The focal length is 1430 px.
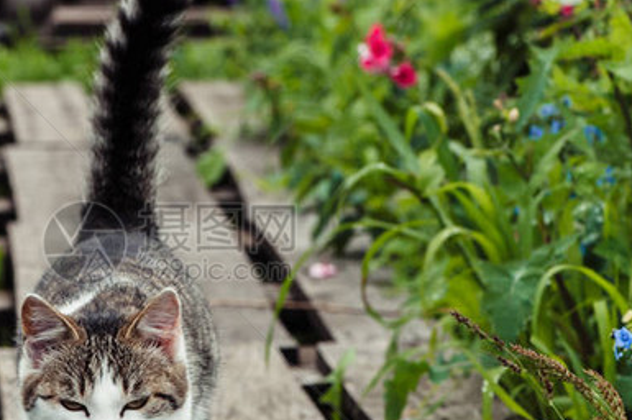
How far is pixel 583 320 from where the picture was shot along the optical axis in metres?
3.04

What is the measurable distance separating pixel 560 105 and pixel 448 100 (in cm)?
99

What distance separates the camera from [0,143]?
5406 millimetres

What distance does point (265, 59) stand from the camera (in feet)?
18.5

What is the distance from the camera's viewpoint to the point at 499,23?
13.8 feet

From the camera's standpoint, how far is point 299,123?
15.0 feet

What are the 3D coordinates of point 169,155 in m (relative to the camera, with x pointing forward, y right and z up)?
(5.07, -0.52, 0.20)

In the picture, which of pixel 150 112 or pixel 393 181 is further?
pixel 393 181

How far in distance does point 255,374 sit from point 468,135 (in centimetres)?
97

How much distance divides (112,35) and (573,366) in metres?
1.16

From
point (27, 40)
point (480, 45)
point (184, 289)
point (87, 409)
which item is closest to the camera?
point (87, 409)

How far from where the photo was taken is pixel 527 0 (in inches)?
163

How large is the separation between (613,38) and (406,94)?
150 centimetres

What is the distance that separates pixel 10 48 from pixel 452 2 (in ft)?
8.04

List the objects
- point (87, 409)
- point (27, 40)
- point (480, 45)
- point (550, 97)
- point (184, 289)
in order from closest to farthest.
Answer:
point (87, 409) < point (184, 289) < point (550, 97) < point (480, 45) < point (27, 40)

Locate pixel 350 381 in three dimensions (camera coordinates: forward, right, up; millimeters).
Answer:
(3223, 76, -384)

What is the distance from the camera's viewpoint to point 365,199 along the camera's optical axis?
410 cm

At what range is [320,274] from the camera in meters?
3.92

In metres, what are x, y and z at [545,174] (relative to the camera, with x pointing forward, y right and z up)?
(3.09, 0.48, 0.07)

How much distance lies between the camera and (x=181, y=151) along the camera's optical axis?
5148 millimetres

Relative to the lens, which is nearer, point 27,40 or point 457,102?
point 457,102

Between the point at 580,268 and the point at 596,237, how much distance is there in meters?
0.30

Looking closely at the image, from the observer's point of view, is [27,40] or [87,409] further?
[27,40]
